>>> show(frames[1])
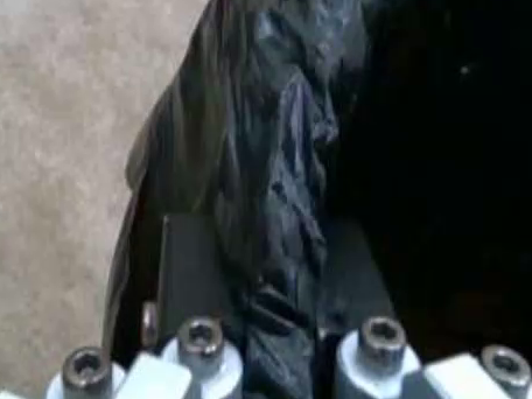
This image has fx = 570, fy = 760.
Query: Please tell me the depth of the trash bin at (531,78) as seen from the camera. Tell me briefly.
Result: Its depth is about 8.1 in.
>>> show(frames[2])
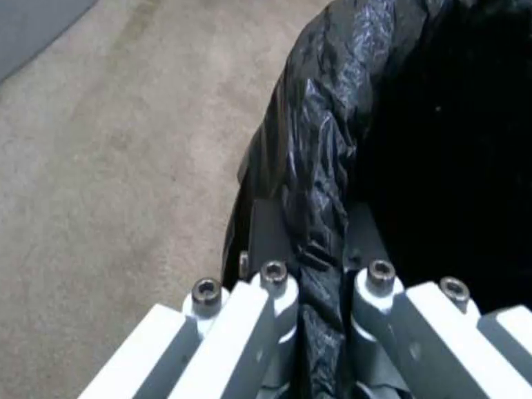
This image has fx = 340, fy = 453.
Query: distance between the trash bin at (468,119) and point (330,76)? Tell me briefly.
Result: Close to 4.6 in.
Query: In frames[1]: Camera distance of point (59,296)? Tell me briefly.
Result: The camera is 18.9 in from point (59,296).
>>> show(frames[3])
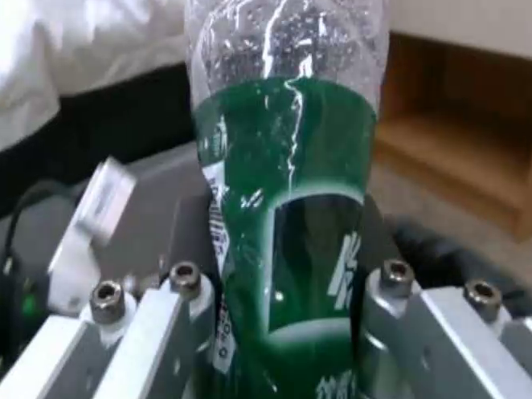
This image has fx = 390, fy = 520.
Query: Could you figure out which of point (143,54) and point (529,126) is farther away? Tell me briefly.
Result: Point (529,126) sits farther back.
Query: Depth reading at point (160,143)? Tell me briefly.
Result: Estimated at 30.1 in.
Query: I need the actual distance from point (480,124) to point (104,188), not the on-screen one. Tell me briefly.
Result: Around 40.4 in, point to point.
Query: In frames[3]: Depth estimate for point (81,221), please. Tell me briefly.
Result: 9.8 in or so.
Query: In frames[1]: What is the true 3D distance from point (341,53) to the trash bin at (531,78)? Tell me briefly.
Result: The distance is about 4.6 in.
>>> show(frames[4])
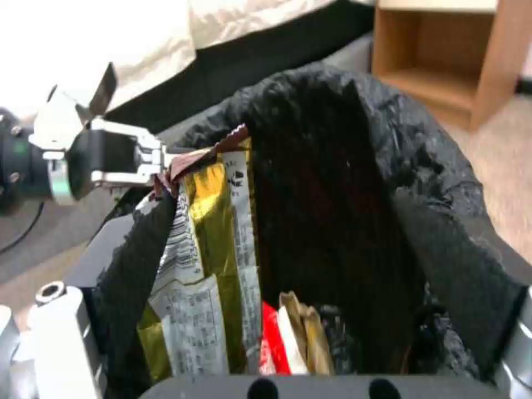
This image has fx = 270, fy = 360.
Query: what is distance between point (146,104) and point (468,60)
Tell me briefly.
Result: That's roughly 46.9 in.
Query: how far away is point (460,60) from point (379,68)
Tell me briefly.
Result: My estimate is 12.5 in.
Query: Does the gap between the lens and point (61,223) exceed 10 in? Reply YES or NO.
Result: YES
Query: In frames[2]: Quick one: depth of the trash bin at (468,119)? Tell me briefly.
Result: I'd say 7.4 in.
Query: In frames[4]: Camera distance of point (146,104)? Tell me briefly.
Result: Around 28.0 in.
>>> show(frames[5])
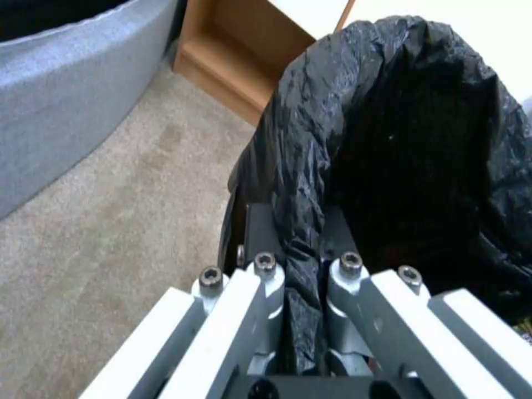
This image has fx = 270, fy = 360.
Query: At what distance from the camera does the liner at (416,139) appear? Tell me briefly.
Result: 7.5 in, roughly.
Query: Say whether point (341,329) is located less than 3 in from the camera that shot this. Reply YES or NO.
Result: NO
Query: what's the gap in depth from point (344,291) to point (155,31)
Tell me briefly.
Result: About 21.0 in further away.
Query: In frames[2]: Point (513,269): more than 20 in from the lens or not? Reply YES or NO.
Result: NO
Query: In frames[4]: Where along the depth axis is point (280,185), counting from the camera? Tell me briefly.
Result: It's 12.1 in away.
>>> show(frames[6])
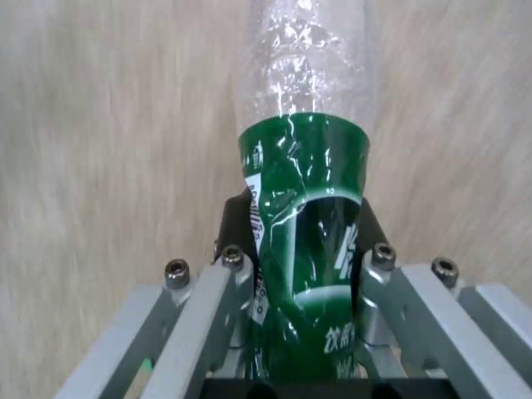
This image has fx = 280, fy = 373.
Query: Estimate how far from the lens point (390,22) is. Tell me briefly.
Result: Roughly 11.7 in from the viewpoint.
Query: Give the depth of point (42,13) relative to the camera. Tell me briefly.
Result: The camera is 12.4 in from point (42,13).
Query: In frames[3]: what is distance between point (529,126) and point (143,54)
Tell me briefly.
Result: It's about 35.9 in.
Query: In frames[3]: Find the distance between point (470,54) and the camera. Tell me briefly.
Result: I'd estimate 43.2 in.
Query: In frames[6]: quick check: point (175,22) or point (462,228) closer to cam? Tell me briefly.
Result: Point (462,228) is the nearer one.
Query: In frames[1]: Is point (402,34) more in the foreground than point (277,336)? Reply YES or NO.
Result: NO
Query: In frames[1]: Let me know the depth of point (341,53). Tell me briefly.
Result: 4.6 in or so.
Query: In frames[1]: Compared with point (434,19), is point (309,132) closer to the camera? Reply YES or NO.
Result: YES
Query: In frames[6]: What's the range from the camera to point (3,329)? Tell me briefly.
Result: 8.9 in, roughly.
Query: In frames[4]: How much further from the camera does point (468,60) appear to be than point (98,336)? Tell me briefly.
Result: Around 38.9 in deeper.
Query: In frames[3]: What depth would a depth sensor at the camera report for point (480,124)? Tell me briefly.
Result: Somewhere near 41.0 in.
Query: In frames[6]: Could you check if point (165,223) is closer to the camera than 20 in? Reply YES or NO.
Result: YES
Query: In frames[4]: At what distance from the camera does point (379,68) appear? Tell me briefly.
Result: Somewhere near 43.5 in.
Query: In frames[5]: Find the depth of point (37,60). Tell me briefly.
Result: Roughly 13.6 in from the viewpoint.
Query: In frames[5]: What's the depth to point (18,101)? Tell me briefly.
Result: I'd estimate 13.1 in.
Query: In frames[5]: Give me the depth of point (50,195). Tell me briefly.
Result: 17.6 in, roughly.
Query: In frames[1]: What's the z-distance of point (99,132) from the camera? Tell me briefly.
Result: Looks like 23.9 in.
